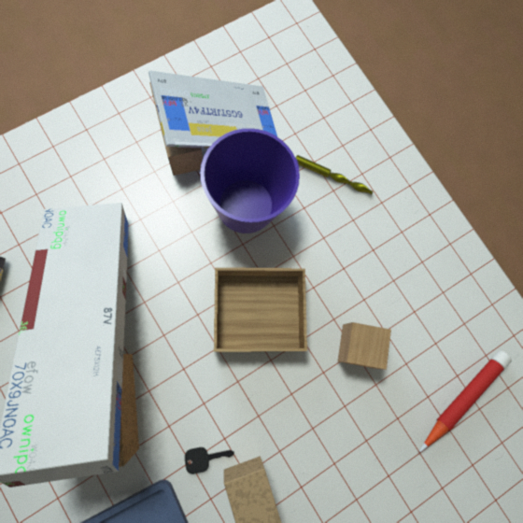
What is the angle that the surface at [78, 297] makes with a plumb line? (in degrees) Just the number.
63
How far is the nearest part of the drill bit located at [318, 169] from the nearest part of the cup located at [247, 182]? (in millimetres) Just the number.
39
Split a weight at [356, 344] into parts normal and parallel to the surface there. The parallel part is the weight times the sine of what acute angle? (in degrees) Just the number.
0
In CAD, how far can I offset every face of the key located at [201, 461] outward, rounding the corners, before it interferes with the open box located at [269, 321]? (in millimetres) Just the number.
89
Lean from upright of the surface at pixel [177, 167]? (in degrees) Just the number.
0
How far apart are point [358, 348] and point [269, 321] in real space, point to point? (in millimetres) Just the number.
91
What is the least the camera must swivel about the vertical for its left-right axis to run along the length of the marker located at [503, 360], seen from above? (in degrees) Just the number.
43
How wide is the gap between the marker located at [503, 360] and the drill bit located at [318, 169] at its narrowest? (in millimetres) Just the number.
205
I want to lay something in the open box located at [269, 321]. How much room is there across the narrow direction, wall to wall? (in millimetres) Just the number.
73
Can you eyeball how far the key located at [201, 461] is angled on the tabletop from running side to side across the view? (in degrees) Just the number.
10
